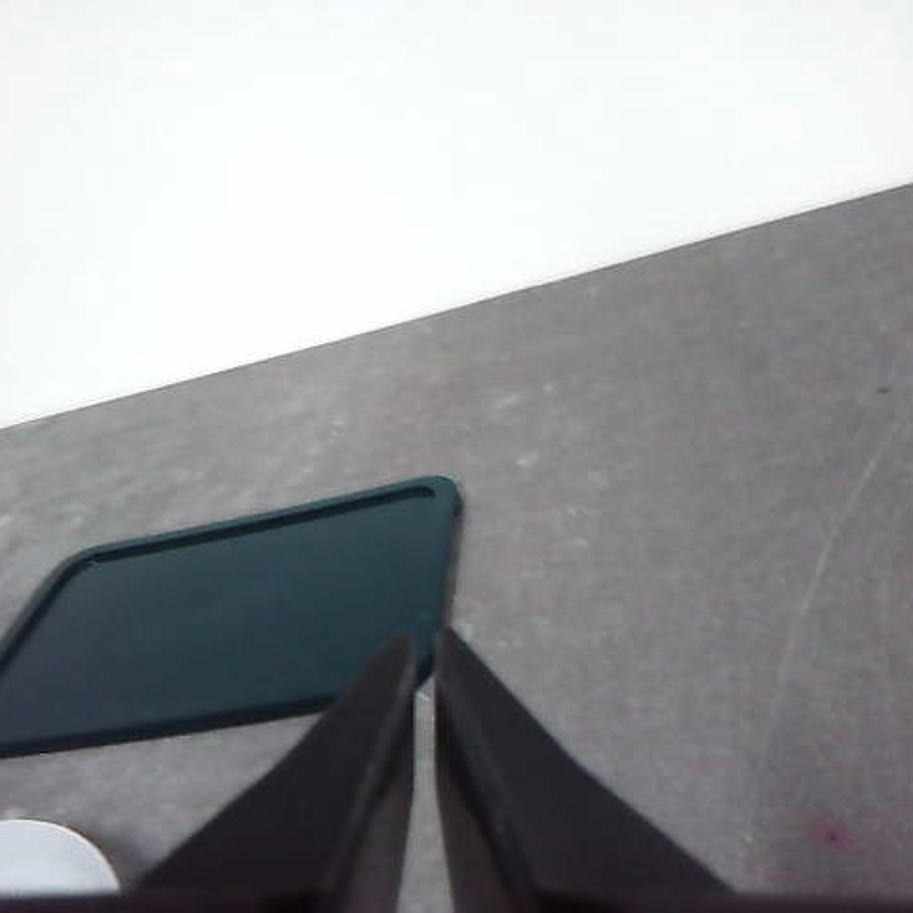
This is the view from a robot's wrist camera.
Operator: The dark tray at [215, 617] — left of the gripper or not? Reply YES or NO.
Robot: YES.
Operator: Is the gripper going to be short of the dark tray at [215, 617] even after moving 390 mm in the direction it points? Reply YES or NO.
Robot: NO.
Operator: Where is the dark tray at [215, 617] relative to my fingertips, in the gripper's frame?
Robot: Left: 107 mm; down: 169 mm; forward: 282 mm.
